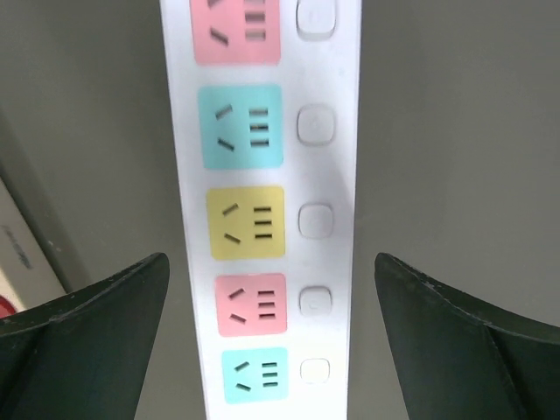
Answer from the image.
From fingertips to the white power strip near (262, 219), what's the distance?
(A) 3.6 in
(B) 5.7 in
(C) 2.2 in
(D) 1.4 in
(D) 1.4 in
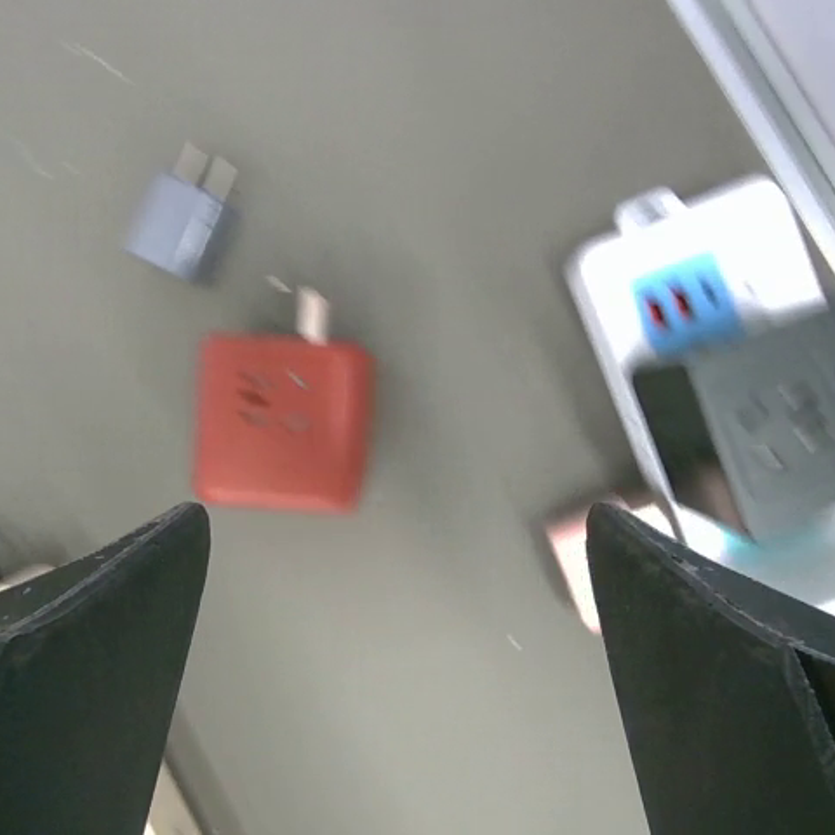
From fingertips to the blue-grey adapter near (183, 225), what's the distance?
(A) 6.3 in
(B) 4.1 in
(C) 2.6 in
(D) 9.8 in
(A) 6.3 in
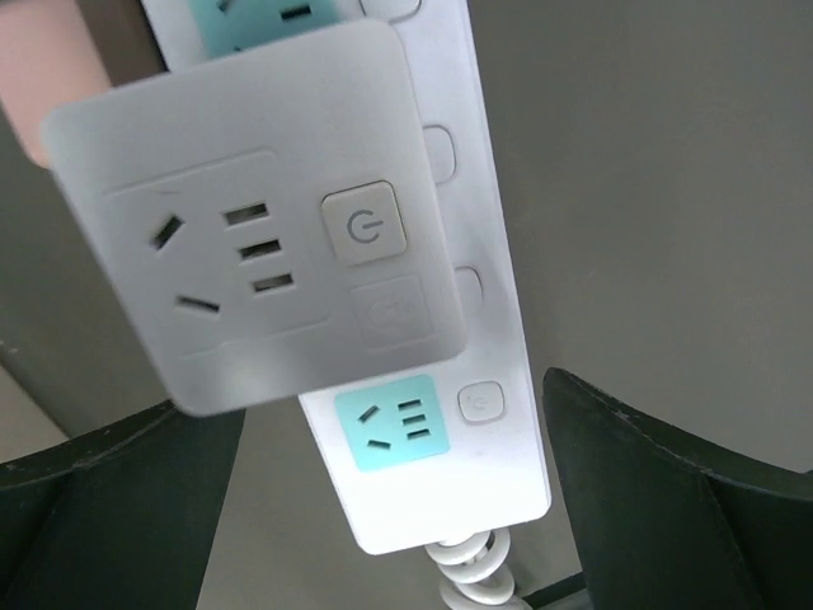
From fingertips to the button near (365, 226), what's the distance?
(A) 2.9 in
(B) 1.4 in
(A) 2.9 in
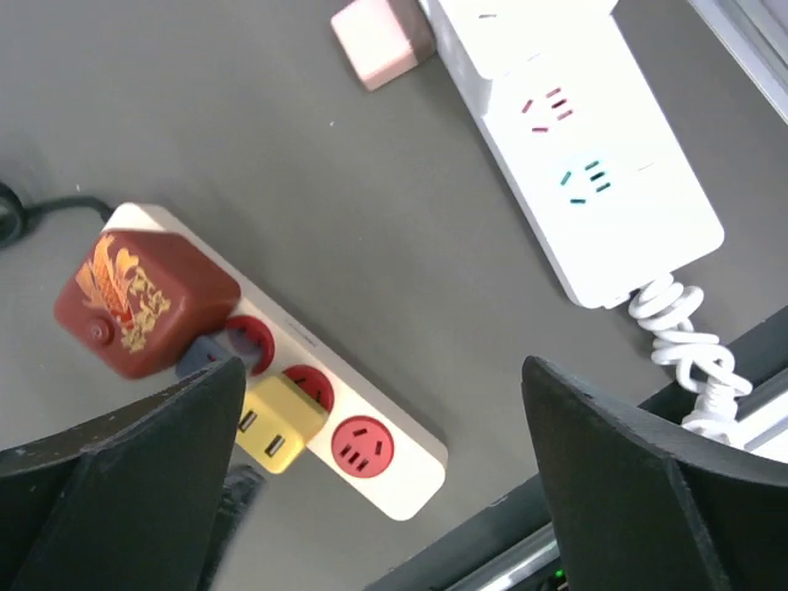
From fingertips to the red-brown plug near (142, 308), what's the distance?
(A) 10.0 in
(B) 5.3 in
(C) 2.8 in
(B) 5.3 in
